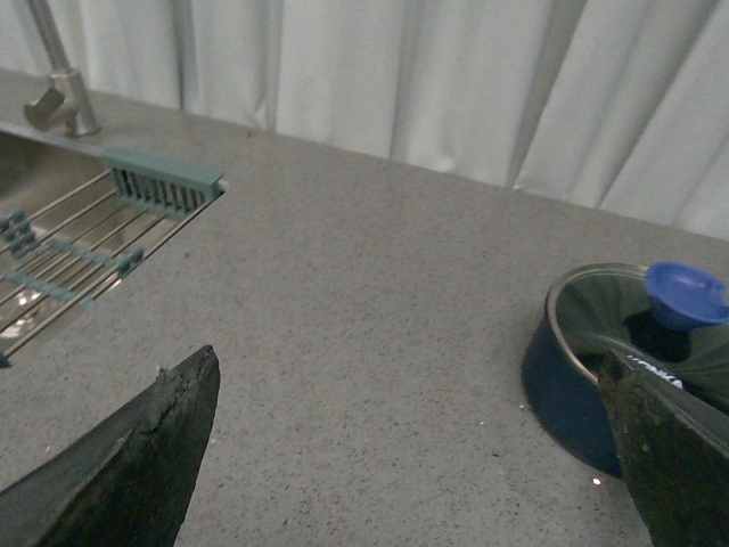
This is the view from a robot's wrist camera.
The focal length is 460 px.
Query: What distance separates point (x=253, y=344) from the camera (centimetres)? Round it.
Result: Point (x=253, y=344) appears at a camera distance of 42 centimetres.
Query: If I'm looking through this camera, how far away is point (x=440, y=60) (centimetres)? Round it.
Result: From where the picture was taken, point (x=440, y=60) is about 62 centimetres away.
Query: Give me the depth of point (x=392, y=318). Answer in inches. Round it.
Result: The z-distance from the camera to point (x=392, y=318) is 18 inches.
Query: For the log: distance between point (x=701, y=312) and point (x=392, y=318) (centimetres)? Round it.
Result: The vector from point (x=701, y=312) to point (x=392, y=318) has a length of 25 centimetres.
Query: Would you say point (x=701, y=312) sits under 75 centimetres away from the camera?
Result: yes
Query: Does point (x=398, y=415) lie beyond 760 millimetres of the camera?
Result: no
